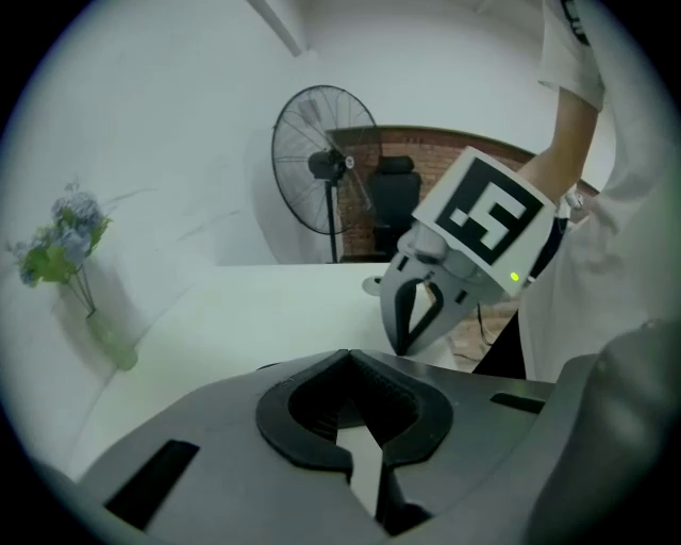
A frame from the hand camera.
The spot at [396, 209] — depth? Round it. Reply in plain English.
The depth of the spot at [396, 209] is 135 cm.
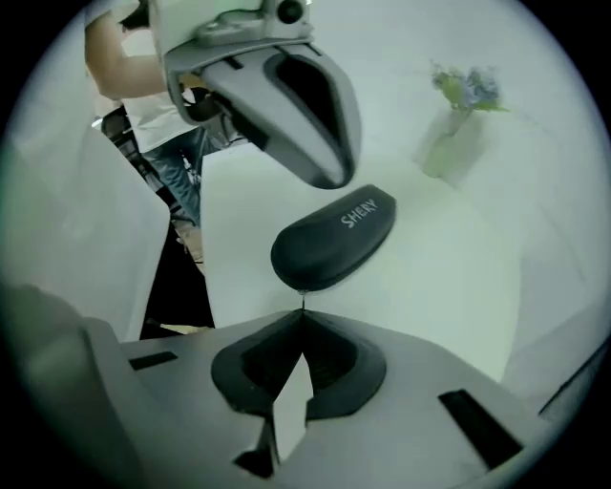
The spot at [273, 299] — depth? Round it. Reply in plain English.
The depth of the spot at [273, 299] is 14 cm.
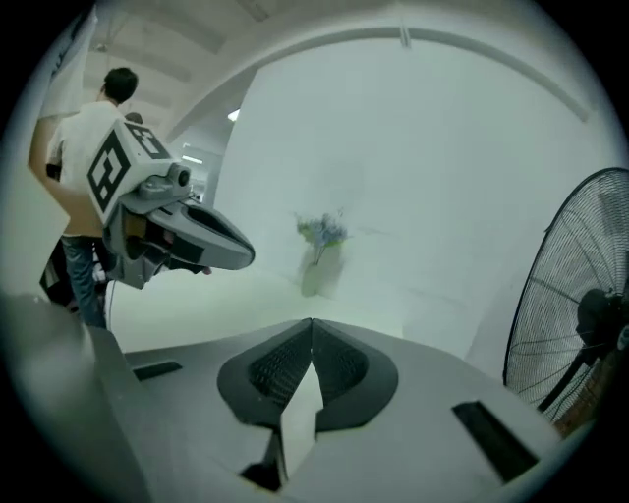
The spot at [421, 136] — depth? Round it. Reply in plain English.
The depth of the spot at [421, 136] is 38 cm.
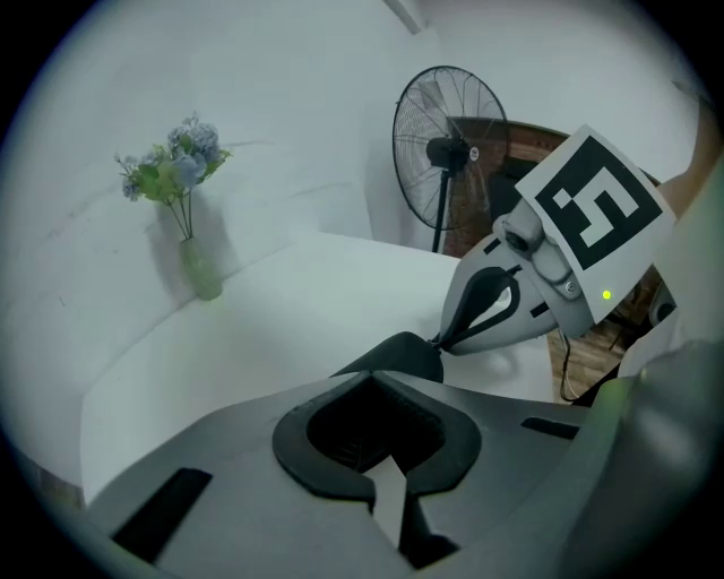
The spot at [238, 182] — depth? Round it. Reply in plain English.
The depth of the spot at [238, 182] is 30 cm.
